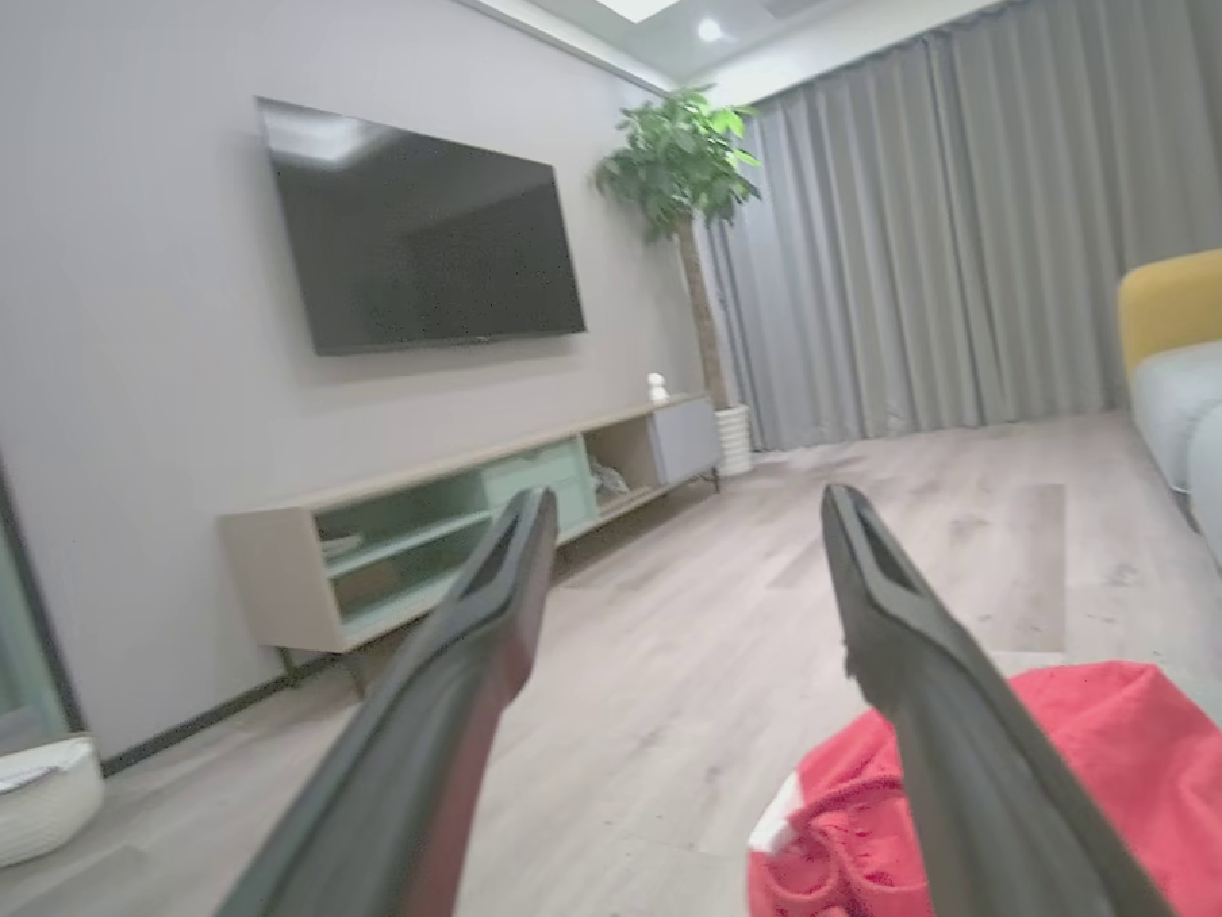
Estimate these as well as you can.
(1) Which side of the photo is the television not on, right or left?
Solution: right
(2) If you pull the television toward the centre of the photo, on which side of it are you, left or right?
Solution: right
